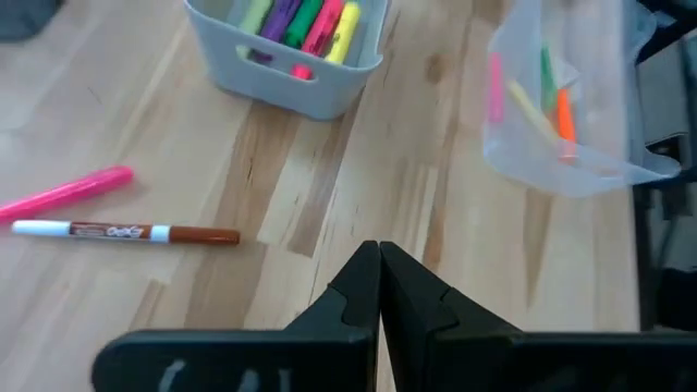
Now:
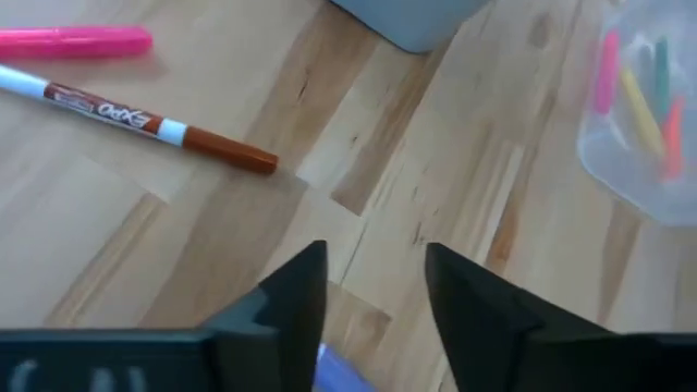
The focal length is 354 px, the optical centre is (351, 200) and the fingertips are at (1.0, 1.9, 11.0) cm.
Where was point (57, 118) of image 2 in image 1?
[79, 245]
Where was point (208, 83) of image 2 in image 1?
[178, 190]
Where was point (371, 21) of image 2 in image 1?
[292, 105]
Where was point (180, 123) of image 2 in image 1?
[165, 226]
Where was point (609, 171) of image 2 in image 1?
[515, 167]
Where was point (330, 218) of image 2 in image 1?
[290, 265]
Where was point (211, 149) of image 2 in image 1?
[191, 238]
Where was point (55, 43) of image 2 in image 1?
[70, 193]
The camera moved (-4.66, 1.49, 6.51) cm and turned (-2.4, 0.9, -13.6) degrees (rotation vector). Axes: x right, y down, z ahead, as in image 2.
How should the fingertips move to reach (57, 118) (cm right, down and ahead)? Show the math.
Match in image 1: (79, 245)
Lens distortion: small
Without the rotation = (79, 245) rotated by (2.4, -0.9, 13.6) degrees = (69, 164)
Shift in y = 164 - 118 = 46 px
Pixels from centre = 164 - 200 = -36 px
Depth = (focal length * move down - pixels from centre * move ahead) / shift = (354 * 1.49 - (-36) * 6.51) / 46 = (527.46 - (-234.36)) / 46 = 761.82 / 46 = 16.6 cm
Right of the camera ~ -14.0 cm
Down from the camera ~ -3.9 cm
Offset = (right, down, depth) - fingertips = (-14.0, -3.9, 16.6) - (1.0, 1.9, 11.0) = (-15.0, -5.8, 5.6) cm
Between the fingers? no
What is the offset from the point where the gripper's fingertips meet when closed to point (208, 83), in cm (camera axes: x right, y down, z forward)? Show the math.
Match in image 1: (178, 190)
Lens distortion: small
Without the rotation = (178, 190) rotated by (2.4, -0.9, 13.6) degrees = (179, 134)
Shift in y = 134 - 83 = 51 px
Pixels from centre = 134 - 200 = -66 px
Depth = (focal length * move down - pixels from centre * move ahead) / shift = (354 * 1.49 - (-66) * 6.51) / 51 = (527.46 - (-429.66)) / 51 = 957.12 / 51 = 18.8 cm
Right of the camera = (x - centre x) * depth / focal length = (208 - 351) * 18.8 / 354 = -7.6 cm
Down from the camera = (y - centre y) * depth / focal length = (83 - 200) * 18.8 / 354 = -6.2 cm
Offset = (right, down, depth) - fingertips = (-7.6, -6.2, 18.8) - (1.0, 1.9, 11.0) = (-8.6, -8.1, 7.8) cm
Between the fingers? no
